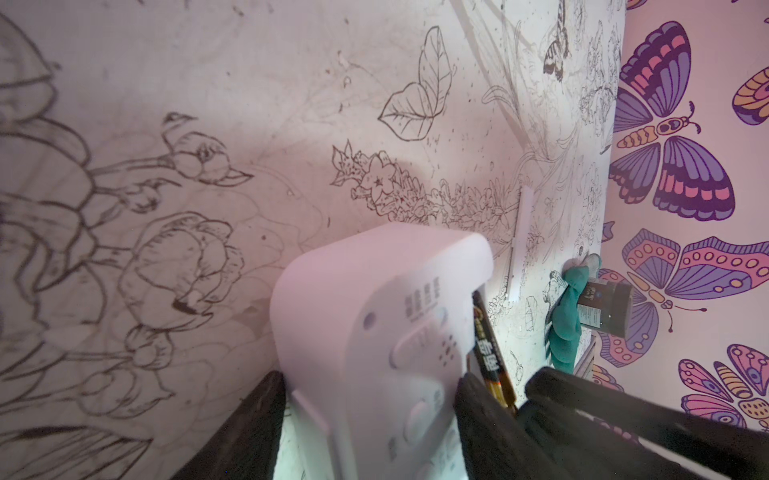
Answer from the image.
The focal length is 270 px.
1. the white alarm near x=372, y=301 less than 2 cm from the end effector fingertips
Nope
